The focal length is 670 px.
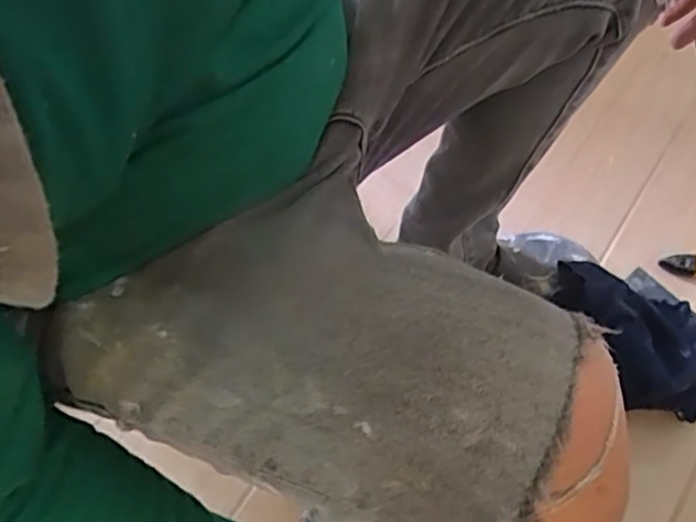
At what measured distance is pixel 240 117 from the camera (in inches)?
14.26

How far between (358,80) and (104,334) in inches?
8.92

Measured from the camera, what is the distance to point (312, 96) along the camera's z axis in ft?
1.341

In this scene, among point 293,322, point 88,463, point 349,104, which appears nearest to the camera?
point 293,322

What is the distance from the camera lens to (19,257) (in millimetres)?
186

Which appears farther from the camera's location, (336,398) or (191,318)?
(191,318)

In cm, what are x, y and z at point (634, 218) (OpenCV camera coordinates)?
(36.4, -5.4, 82.1)

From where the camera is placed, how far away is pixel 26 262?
18.8cm

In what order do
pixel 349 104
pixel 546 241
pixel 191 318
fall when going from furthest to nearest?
1. pixel 546 241
2. pixel 349 104
3. pixel 191 318

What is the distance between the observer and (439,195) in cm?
67.4

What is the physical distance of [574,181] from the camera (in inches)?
33.51

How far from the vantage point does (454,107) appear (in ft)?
1.794

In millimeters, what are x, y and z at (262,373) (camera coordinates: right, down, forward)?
(-38, 51, 303)

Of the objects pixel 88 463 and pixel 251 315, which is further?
pixel 88 463

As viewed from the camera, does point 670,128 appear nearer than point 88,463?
No

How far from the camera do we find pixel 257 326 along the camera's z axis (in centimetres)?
31.2

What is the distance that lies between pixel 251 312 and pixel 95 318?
10.7 cm

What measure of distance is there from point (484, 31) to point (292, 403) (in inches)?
13.44

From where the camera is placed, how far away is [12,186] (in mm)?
181

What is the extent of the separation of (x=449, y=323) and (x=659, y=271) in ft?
2.034

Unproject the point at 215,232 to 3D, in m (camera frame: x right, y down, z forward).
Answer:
(-0.072, -0.015, 0.374)

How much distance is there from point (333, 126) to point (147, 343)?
18.4 cm

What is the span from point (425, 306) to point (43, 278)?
14.7cm
